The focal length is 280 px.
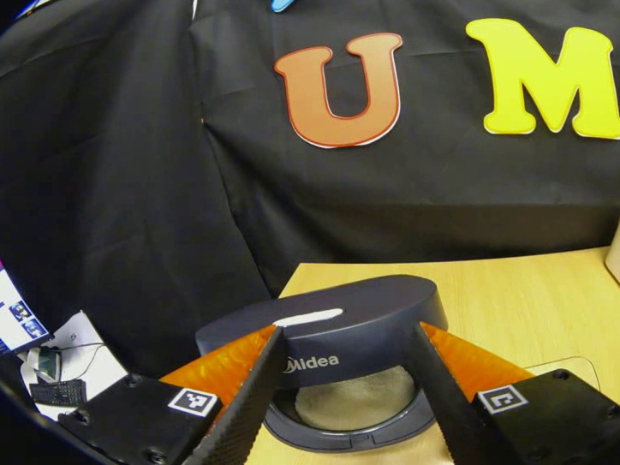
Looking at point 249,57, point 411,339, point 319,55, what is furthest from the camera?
point 249,57

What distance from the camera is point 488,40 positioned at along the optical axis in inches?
11.66

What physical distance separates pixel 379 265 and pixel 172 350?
2.578 feet

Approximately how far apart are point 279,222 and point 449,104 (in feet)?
1.917

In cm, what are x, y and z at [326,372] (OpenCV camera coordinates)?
(0.6, 9.2, 13.8)

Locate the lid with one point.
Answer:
(329,319)

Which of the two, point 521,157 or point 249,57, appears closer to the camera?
point 521,157

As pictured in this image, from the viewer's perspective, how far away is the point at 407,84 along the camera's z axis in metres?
0.456

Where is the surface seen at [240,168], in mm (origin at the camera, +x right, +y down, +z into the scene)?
(-211, -211, 767)

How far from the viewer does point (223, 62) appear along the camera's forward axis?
0.621 m

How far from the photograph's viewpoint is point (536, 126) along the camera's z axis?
344 millimetres

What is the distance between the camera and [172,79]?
62.2 cm

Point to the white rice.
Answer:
[354,404]

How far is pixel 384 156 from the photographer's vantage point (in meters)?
0.551

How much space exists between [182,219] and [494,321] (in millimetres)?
842

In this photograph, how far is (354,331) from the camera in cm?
14.2

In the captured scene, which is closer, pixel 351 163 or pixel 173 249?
pixel 351 163

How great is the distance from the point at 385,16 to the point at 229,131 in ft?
1.745

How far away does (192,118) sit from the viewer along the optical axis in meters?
0.701
